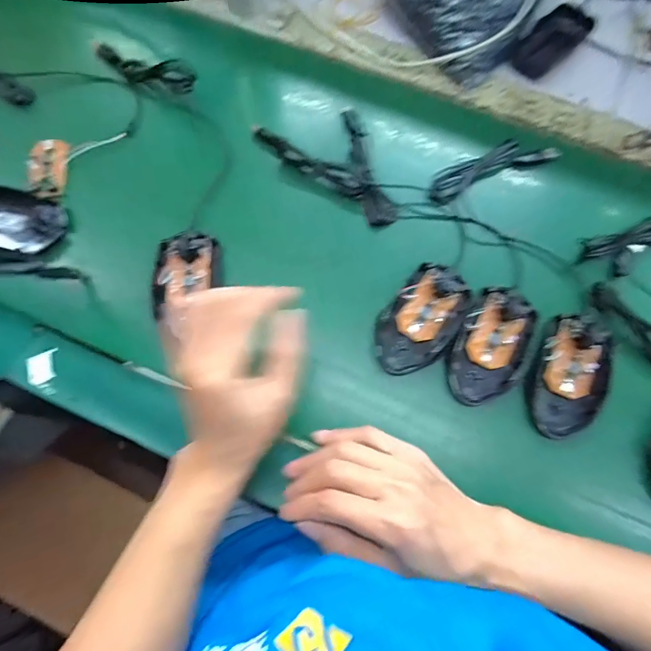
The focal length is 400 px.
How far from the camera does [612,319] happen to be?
0.374 metres

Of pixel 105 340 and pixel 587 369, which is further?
pixel 105 340

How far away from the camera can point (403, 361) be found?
0.365 meters

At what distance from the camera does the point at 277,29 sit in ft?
1.581

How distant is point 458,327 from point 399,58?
33.3 cm

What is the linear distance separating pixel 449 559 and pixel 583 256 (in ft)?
1.024

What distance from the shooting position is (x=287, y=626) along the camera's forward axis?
0.182m

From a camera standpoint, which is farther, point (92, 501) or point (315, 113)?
point (92, 501)

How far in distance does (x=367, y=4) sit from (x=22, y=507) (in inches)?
32.51

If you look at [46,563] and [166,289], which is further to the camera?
[46,563]

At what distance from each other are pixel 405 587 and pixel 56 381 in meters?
0.330

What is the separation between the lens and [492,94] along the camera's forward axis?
465 millimetres

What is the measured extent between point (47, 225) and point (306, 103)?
0.304 m

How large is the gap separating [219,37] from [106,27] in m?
0.129

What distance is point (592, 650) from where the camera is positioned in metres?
0.196

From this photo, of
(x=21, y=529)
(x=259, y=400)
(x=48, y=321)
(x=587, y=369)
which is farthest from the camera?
(x=21, y=529)

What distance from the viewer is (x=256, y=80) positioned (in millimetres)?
465

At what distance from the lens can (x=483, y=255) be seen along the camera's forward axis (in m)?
0.404

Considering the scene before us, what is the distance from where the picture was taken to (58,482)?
61.5 centimetres

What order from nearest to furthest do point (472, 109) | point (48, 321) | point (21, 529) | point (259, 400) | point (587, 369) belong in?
1. point (259, 400)
2. point (587, 369)
3. point (48, 321)
4. point (472, 109)
5. point (21, 529)

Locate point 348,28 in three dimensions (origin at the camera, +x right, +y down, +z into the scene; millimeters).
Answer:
(29, -356, 484)

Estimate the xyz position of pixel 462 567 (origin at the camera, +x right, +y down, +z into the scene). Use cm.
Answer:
(8.3, 14.6, 23.6)

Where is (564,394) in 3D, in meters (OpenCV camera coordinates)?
(0.210, 0.061, 0.344)
